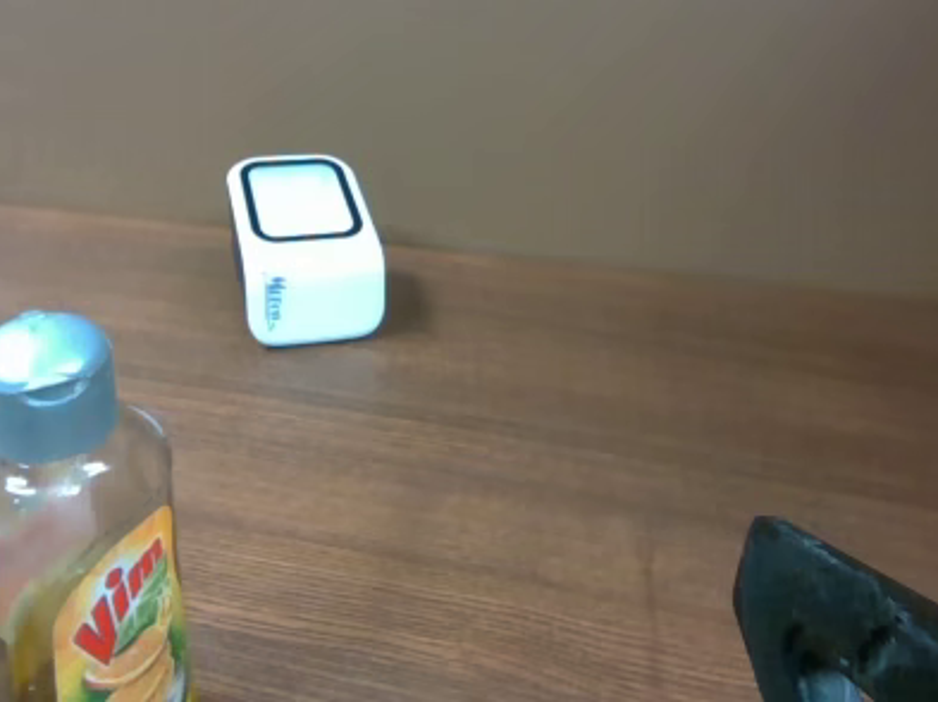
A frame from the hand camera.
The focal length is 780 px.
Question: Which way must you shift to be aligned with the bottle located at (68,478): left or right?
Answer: Left

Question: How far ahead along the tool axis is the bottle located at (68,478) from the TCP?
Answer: 7.6 centimeters

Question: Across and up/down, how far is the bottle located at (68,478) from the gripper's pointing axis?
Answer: 7.2 centimeters to the left, 5.2 centimeters down

